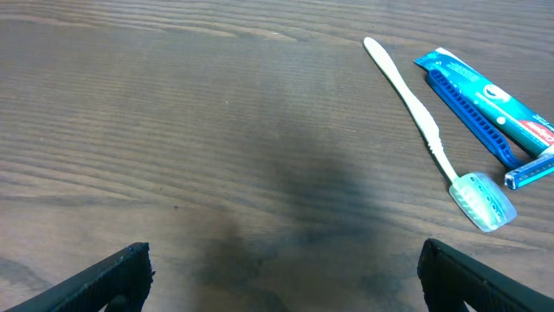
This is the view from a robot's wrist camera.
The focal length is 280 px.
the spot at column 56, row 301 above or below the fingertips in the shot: below
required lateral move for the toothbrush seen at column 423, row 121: right
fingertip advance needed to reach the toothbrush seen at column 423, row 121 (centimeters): 14.1
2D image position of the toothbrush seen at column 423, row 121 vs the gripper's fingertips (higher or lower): higher
